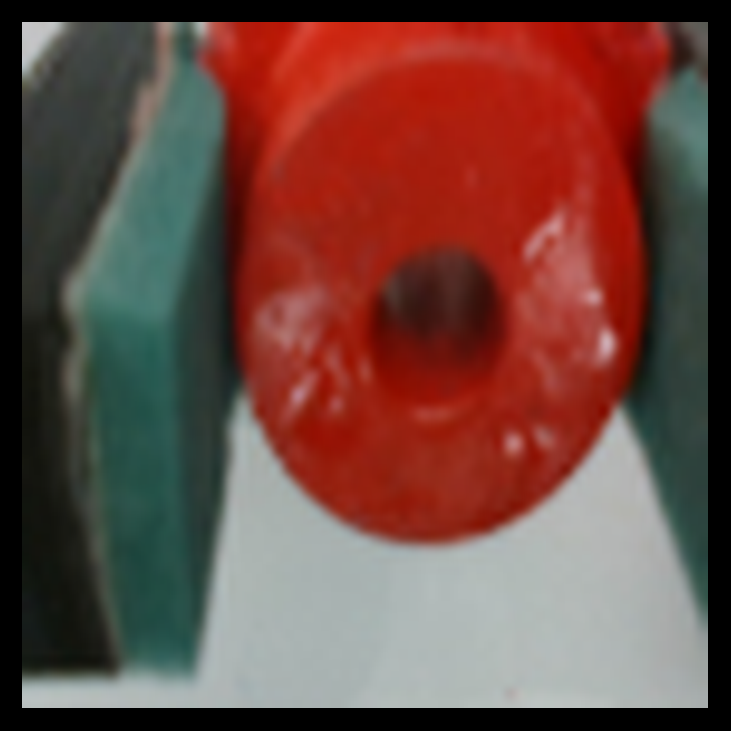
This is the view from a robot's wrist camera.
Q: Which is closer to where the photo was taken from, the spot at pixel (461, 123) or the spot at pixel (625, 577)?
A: Closer: the spot at pixel (461, 123)
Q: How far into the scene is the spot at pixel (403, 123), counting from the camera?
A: Looks like 83 millimeters.
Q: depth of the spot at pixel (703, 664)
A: That's 347 millimeters.
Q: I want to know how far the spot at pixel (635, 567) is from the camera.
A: 320 millimeters or so.
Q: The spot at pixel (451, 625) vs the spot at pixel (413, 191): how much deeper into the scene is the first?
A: It's 236 millimeters deeper.
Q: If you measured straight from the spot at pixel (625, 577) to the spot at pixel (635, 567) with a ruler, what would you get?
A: Around 6 millimeters.
